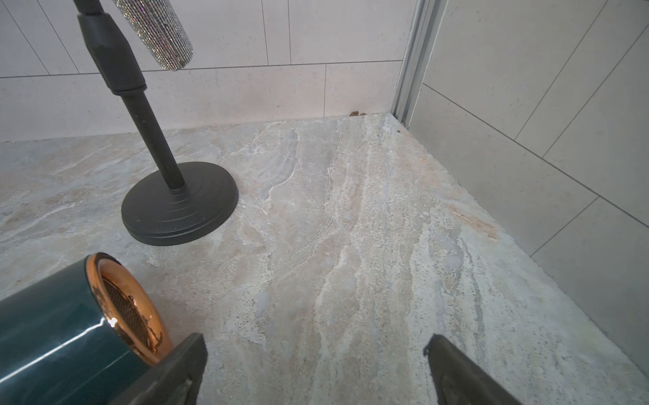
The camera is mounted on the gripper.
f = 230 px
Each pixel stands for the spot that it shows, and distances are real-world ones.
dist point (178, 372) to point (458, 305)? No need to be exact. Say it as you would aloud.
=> twenty centimetres
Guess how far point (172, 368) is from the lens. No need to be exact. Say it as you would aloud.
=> seven centimetres
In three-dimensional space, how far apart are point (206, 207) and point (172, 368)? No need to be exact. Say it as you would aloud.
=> nineteen centimetres
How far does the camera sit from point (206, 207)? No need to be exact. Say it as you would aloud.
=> twenty-four centimetres
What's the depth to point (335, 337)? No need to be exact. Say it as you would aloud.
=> seventeen centimetres
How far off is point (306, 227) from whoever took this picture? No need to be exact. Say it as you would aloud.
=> twenty-four centimetres
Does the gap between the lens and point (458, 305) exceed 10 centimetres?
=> yep
